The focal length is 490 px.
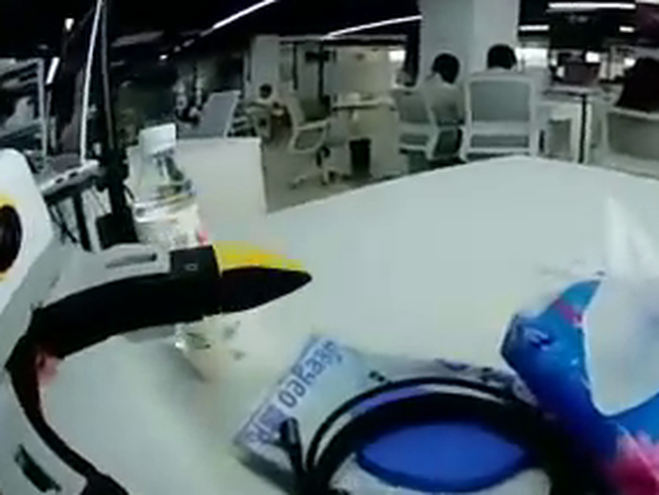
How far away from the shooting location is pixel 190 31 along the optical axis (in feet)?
17.861

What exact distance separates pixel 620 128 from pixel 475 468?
2514mm

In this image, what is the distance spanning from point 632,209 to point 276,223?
55.0 cm

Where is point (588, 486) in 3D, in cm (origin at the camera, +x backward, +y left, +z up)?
(-17.3, -10.9, -10.5)

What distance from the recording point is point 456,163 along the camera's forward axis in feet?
11.368

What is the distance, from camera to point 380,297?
45.3cm

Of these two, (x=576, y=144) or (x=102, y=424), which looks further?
(x=576, y=144)

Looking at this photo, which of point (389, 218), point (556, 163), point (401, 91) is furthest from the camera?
point (401, 91)

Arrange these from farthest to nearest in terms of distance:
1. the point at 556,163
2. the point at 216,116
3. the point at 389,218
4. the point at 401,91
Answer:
the point at 401,91 > the point at 216,116 > the point at 556,163 > the point at 389,218

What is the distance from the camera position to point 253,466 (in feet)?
0.871

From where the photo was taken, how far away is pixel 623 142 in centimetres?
217.7

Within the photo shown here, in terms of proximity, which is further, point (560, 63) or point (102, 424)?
point (560, 63)

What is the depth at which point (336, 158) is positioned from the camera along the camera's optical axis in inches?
181.31

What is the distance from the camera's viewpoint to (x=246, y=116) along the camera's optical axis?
4.886m

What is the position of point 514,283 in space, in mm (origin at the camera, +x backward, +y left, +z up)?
(-444, -176, -33)

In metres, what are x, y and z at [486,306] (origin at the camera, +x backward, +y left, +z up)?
(-0.407, -0.136, -0.051)

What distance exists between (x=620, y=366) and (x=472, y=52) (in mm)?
5578

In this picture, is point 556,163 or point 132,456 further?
point 556,163

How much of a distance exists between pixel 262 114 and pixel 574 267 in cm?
477.0

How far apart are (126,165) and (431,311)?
734mm

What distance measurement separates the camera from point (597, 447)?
169mm

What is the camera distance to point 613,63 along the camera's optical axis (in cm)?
318.3

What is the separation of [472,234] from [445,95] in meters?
3.238
